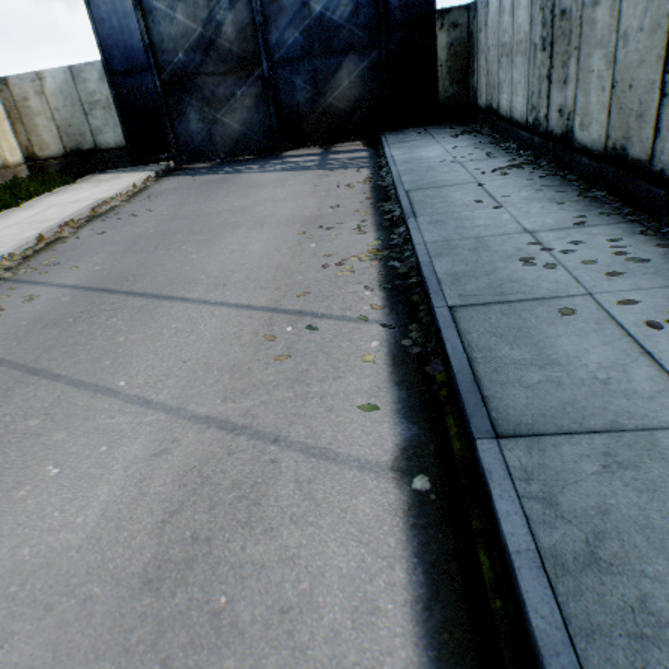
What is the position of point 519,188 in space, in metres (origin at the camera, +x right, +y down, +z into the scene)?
(3.14, -2.52, 8.15)

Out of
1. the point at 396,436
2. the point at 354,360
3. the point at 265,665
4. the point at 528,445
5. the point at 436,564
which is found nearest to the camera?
the point at 265,665

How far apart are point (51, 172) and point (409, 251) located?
16299mm

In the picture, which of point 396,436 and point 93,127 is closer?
point 396,436

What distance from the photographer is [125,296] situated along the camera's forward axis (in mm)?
6724

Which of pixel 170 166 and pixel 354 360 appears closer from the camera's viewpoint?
pixel 354 360

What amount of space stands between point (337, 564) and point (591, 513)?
1.41 meters

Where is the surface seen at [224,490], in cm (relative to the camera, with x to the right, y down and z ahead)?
(-77, 107, 344)

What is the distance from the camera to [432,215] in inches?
295

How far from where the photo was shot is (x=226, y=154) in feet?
55.3

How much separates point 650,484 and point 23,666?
3.49 metres

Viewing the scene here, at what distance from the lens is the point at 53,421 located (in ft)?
14.3

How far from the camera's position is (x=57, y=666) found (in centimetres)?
256

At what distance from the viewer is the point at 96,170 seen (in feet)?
56.3

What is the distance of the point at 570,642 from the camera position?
7.30 feet

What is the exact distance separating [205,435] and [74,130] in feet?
56.4

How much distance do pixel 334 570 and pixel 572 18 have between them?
894 cm

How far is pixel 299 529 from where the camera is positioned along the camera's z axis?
3.10m

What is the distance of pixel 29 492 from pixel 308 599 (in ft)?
7.72

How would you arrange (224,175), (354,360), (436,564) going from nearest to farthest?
1. (436,564)
2. (354,360)
3. (224,175)

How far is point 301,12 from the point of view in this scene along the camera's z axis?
47.4 ft

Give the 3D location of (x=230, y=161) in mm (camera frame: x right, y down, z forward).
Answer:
(-3656, -6114, 16265)

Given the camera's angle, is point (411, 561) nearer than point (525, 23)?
Yes
